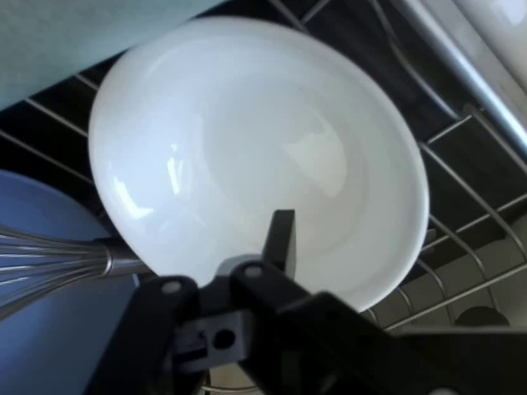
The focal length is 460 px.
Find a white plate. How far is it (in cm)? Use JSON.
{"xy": [254, 130], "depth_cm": 21.1}
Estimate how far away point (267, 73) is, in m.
0.183
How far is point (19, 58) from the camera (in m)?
0.146
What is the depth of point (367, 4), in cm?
21.1
